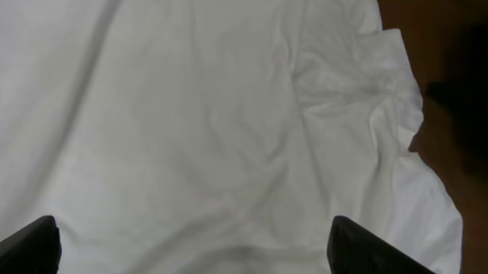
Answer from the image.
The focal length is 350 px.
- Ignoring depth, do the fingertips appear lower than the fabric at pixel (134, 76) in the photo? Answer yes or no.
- yes
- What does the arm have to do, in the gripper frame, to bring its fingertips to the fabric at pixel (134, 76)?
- left: 1.9 in, then down: 0.9 in, then forward: 7.3 in
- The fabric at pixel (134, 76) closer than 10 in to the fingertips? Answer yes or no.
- yes
